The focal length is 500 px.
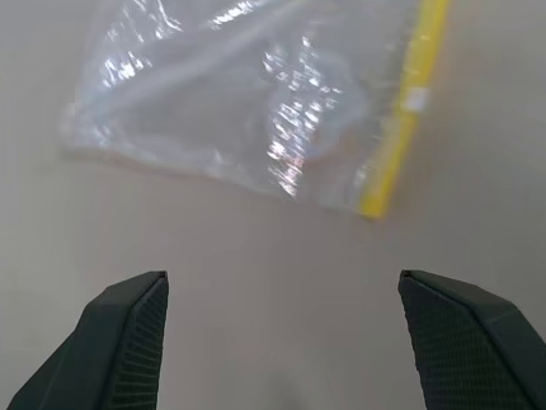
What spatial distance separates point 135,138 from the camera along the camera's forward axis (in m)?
0.186

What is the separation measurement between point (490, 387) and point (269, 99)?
0.125m

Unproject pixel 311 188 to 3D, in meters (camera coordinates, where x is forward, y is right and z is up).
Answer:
(0.157, 0.012, 0.005)

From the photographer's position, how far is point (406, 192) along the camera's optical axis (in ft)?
0.482

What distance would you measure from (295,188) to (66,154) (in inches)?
3.73

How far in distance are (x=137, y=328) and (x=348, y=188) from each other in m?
0.095

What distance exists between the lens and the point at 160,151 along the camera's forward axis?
182mm

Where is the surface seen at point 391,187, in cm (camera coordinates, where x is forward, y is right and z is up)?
(14.9, 3.4, 0.5)

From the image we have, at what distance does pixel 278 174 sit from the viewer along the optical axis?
161mm

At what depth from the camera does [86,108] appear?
0.639 feet

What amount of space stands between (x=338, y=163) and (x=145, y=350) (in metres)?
0.097

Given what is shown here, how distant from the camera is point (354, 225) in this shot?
145 millimetres

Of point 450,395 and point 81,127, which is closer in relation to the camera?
point 450,395

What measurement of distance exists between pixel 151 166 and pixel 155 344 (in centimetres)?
10.6

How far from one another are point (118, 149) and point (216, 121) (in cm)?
4.0

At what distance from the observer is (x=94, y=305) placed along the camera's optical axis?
75 millimetres

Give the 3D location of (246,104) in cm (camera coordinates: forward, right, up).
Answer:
(17.5, -0.9, 3.4)

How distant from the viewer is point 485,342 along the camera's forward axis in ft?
0.229

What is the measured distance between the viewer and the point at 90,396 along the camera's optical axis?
58mm
